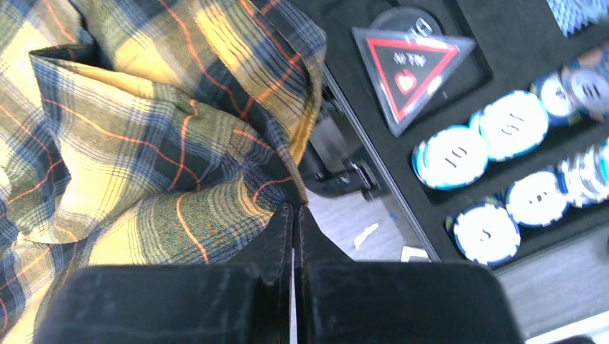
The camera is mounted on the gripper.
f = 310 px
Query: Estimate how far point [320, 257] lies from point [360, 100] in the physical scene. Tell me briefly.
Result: roughly 0.135m
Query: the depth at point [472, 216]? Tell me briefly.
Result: 0.211m from the camera.
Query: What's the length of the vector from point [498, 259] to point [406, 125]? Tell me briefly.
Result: About 0.110m, straight-line.
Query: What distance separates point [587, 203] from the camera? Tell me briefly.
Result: Maybe 0.196m.
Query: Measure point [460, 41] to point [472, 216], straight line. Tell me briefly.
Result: Best guess: 0.114m.
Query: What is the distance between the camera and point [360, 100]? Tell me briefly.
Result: About 0.196m from the camera.
